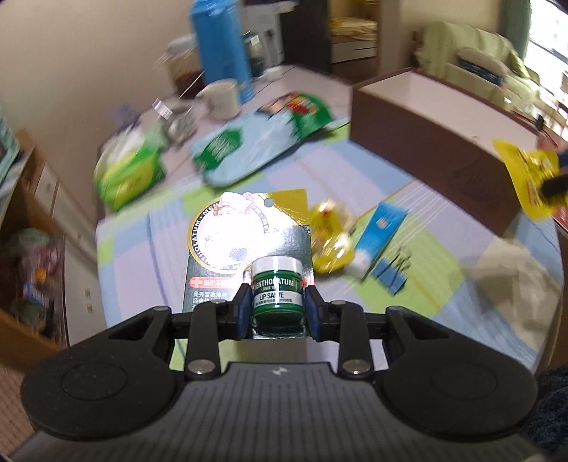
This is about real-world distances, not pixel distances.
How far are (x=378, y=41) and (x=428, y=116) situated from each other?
72.79 inches

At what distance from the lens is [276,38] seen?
0.915 m

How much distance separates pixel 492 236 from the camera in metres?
0.318

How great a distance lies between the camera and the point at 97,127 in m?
0.978

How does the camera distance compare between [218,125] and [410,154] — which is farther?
[218,125]

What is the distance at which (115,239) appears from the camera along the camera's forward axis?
1.311 feet

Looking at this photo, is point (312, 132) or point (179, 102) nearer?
point (312, 132)

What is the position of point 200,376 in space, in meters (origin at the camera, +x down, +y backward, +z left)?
(0.036, -0.055, 0.019)

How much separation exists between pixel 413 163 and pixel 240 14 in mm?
1211

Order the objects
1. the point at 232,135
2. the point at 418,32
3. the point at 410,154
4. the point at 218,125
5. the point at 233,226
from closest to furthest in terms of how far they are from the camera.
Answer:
the point at 233,226, the point at 410,154, the point at 232,135, the point at 218,125, the point at 418,32

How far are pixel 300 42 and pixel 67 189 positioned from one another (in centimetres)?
135.2

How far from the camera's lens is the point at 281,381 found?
0.175 feet

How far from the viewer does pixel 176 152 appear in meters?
0.547

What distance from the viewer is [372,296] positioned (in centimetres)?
29.6

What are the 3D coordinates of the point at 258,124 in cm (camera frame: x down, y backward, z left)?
(-19.2, -47.2, 3.9)

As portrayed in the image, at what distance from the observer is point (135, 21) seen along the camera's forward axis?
2.497ft

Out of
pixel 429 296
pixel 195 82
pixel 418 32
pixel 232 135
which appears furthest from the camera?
pixel 418 32

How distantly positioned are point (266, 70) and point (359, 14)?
4.313m

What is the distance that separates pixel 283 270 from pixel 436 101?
1.932 feet

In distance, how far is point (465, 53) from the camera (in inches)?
54.19

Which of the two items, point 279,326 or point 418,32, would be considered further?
point 418,32

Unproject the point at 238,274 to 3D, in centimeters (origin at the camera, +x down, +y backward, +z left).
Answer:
(3.2, -17.5, 2.8)

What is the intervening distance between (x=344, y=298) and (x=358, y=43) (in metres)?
3.670
